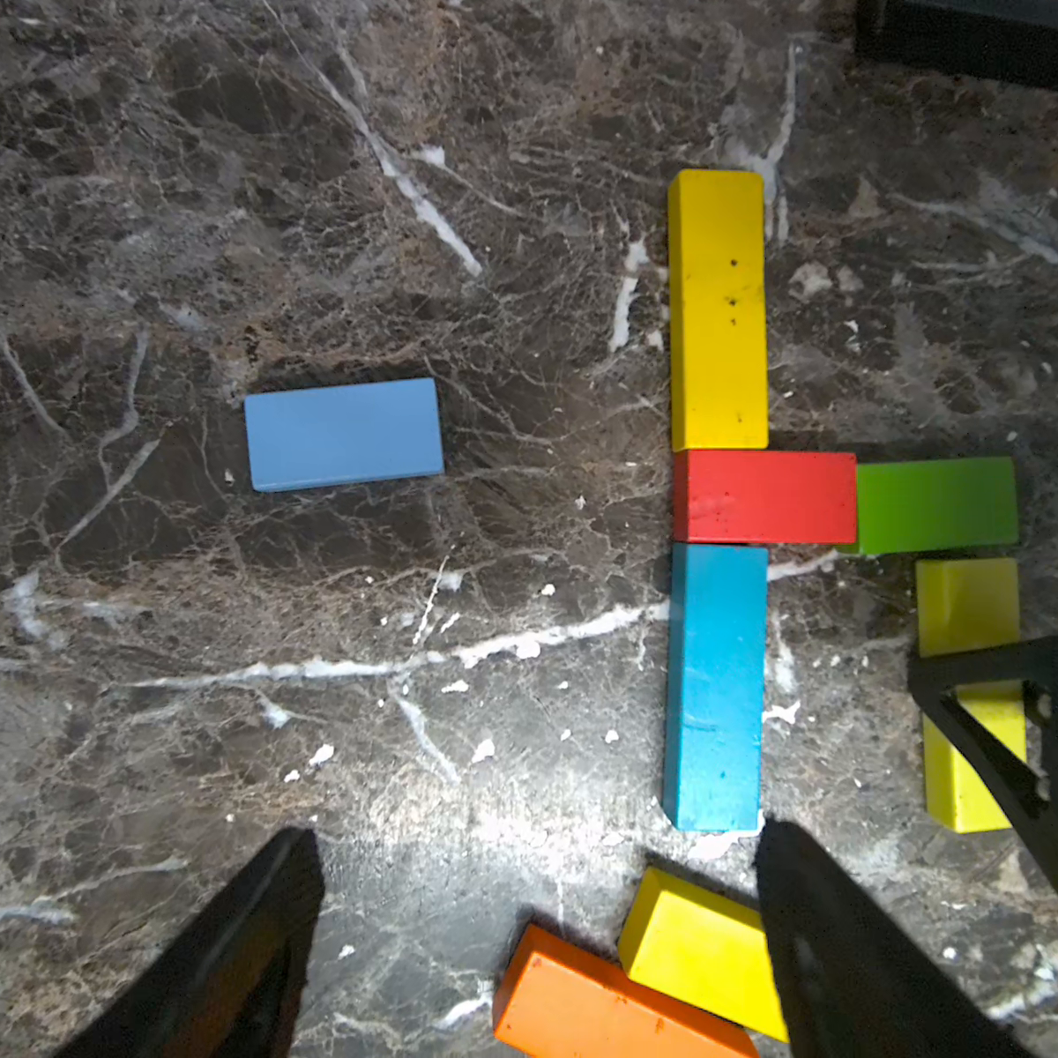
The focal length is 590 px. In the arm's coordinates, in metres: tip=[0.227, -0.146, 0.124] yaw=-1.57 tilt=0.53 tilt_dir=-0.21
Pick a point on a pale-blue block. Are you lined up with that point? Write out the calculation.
Pale-blue block: pixel (335, 435)
Where the gripper would land: (493, 686)
Error right in the picture ≈ -0.051 m
Error up in the picture ≈ 0.079 m
Picture right, in the arm's axes = (cos(yaw), sin(yaw)) = (cos(-1.57), sin(-1.57)) = (0.001, -1.000)
Picture up, in the arm's axes = (-sin(yaw), cos(yaw)) = (1.000, 0.001)
Move = error right · picture right + error up · picture up = -0.051 · (0.001, -1.000) + 0.079 · (1.000, 0.001) = (0.079, 0.051) m
Target = tip + move = (0.227, -0.146) + (0.079, 0.051) = (0.306, -0.095) m
Length of the move = √(0.079² + 0.051²) = 0.094 m
Lined up (within 0.02 m)? 0.094 ≥ 0.02, so no
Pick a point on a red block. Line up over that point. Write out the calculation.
Red block: pixel (747, 497)
Where the gripper would land: (493, 686)
Error right in the picture ≈ 0.085 m
Error up in the picture ≈ 0.061 m
Picture right, in the arm's axes = (cos(yaw), sin(yaw)) = (cos(-1.57), sin(-1.57)) = (0.001, -1.000)
Picture up, in the arm's axes = (-sin(yaw), cos(yaw)) = (1.000, 0.001)
Move = error right · picture right + error up · picture up = 0.085 · (0.001, -1.000) + 0.061 · (1.000, 0.001) = (0.061, -0.085) m
Target = tip + move = (0.227, -0.146) + (0.061, -0.085) = (0.288, -0.231) m
Length of the move = √(0.061² + (-0.085)²) = 0.105 m
Lined up before the move (within 0.02 m)? 0.105 ≥ 0.02, so no
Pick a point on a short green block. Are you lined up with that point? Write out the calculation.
Short green block: pixel (935, 504)
Where the gripper would land: (493, 686)
Error right in the picture ≈ 0.153 m
Error up in the picture ≈ 0.058 m
Picture right, in the arm's axes = (cos(yaw), sin(yaw)) = (cos(-1.57), sin(-1.57)) = (0.001, -1.000)
Picture up, in the arm's axes = (-sin(yaw), cos(yaw)) = (1.000, 0.001)
Move = error right · picture right + error up · picture up = 0.153 · (0.001, -1.000) + 0.058 · (1.000, 0.001) = (0.058, -0.153) m
Target = tip + move = (0.227, -0.146) + (0.058, -0.153) = (0.285, -0.299) m
Length of the move = √(0.058² + (-0.153)²) = 0.164 m
Lined up (within 0.02 m)? 0.164 ≥ 0.02, so no
